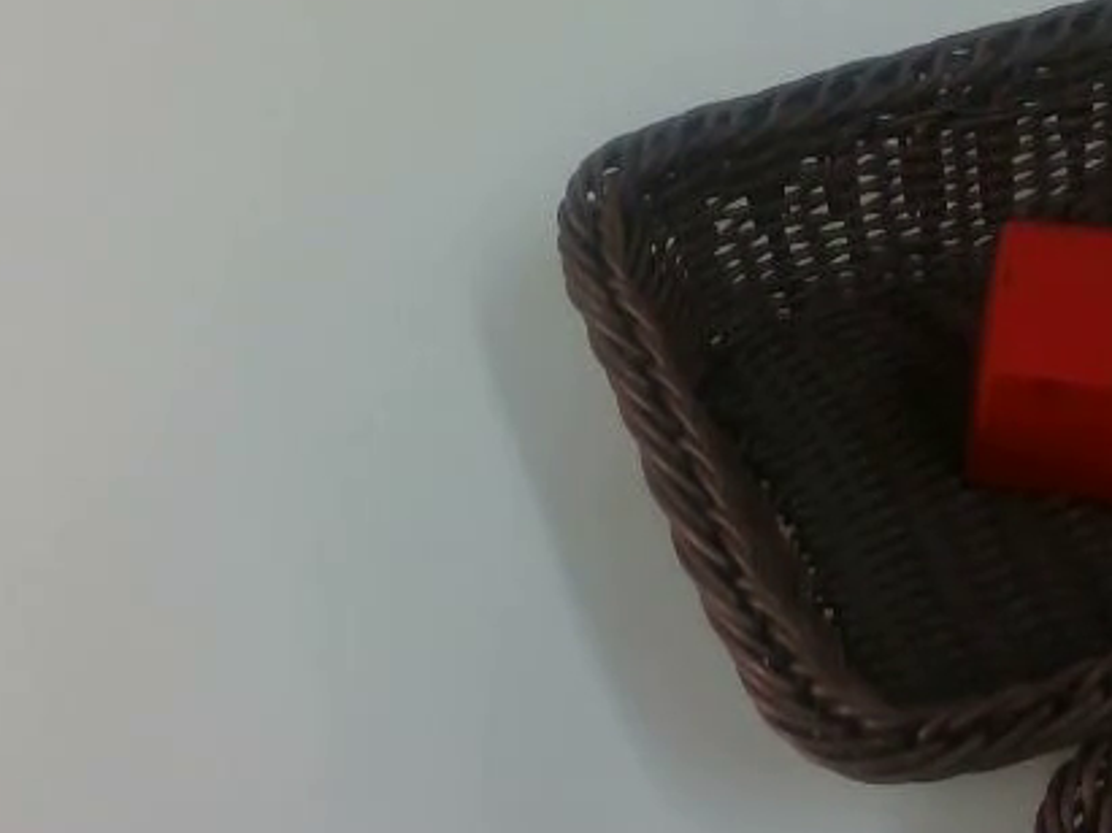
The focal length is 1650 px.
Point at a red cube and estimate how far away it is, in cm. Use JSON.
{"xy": [1091, 328], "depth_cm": 40.1}
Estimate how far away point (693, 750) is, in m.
0.42
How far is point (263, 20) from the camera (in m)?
0.54
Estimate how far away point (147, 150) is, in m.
0.51
